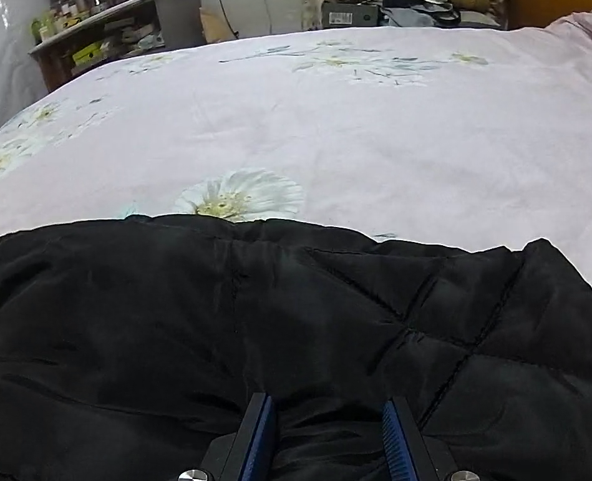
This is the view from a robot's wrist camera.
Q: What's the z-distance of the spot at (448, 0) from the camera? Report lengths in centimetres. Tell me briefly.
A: About 120.9 centimetres from the camera.
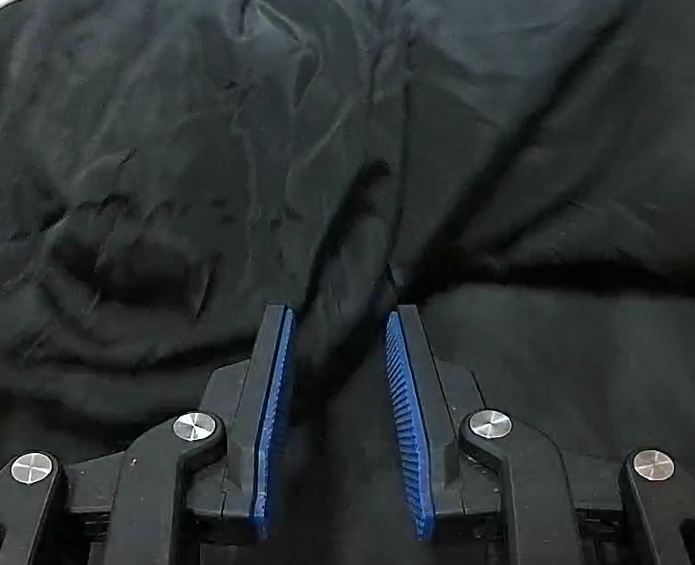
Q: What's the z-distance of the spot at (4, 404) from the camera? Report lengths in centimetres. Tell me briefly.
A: About 14.8 centimetres from the camera.
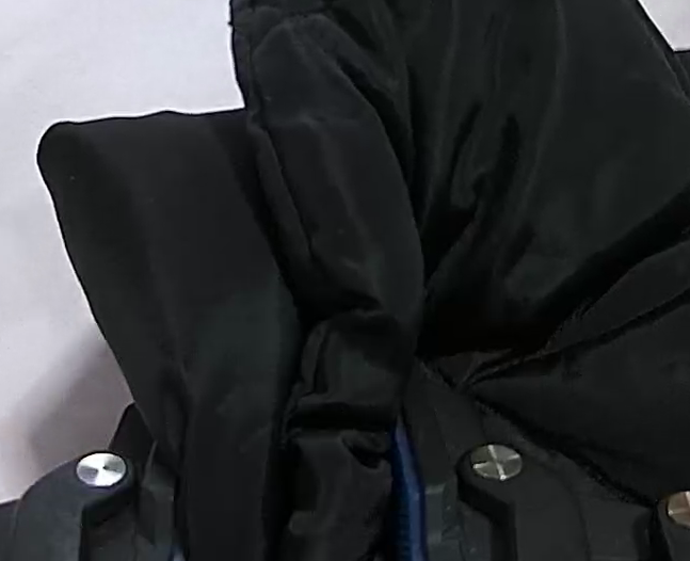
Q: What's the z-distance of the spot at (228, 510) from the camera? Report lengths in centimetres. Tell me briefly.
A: About 7.9 centimetres from the camera.
